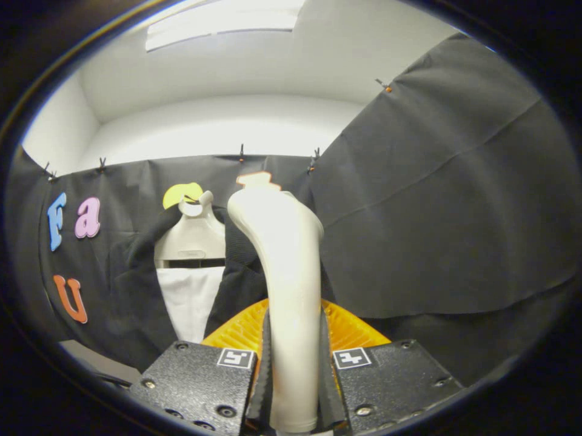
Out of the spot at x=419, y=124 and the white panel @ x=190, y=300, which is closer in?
The white panel @ x=190, y=300
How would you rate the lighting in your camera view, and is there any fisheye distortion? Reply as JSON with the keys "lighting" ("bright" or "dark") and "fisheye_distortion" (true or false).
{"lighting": "bright", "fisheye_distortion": true}
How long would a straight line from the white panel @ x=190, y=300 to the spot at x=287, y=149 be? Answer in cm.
103.9 centimeters
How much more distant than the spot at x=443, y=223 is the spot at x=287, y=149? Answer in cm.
76.9 centimeters
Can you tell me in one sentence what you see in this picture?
I see a long, curved, off-white object between my gripper's fingers, in front of black cloth hung with clips and decorated with colourful letters, with a pale robot-like shape and white walls behind.
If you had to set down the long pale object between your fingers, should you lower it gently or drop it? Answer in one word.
Gently
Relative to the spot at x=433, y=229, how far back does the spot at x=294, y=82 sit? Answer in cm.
129.4 centimeters
